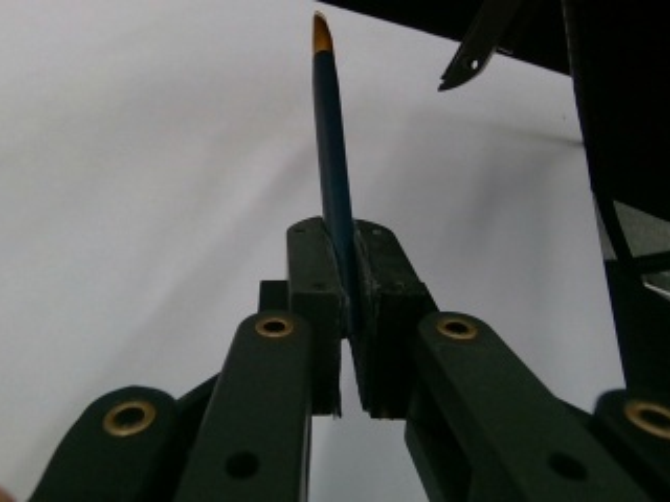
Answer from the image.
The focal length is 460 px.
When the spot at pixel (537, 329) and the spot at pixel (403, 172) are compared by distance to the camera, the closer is the spot at pixel (537, 329).
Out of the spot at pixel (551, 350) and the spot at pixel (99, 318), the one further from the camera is the spot at pixel (551, 350).
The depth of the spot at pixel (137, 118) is 269 millimeters.
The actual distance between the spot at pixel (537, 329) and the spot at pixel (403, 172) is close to 122 millimeters.
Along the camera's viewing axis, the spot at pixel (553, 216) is 290 millimeters out.
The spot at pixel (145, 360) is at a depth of 162 millimeters.
